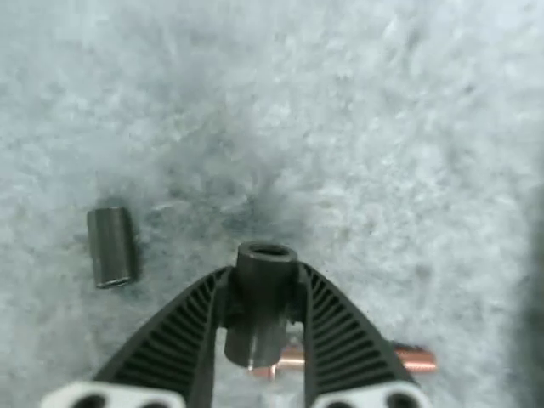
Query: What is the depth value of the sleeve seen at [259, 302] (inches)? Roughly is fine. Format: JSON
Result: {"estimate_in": 5}
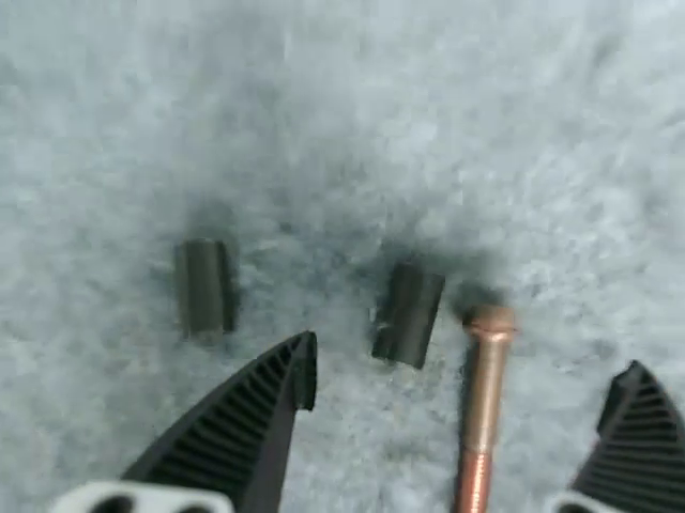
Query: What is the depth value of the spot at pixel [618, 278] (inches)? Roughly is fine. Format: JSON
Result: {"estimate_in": 6}
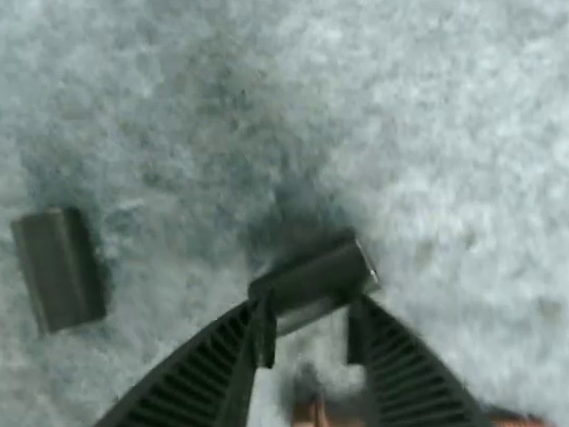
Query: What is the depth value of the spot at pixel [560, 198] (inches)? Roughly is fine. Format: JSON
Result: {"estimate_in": 5}
